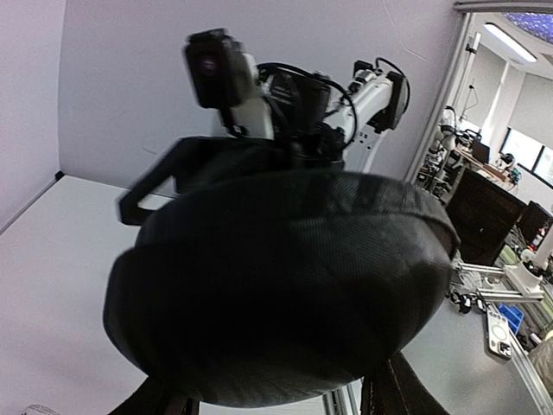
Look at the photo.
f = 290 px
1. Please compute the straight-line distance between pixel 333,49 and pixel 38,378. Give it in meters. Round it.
Approximately 0.88m.
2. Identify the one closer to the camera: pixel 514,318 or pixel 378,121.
Going with pixel 378,121.
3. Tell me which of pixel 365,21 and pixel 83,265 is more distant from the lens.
Pixel 365,21 is further.
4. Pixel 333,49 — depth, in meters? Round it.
The depth is 0.65m.
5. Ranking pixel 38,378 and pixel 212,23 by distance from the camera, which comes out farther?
Pixel 212,23.
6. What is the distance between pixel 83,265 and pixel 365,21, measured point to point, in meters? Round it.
I get 0.85m.
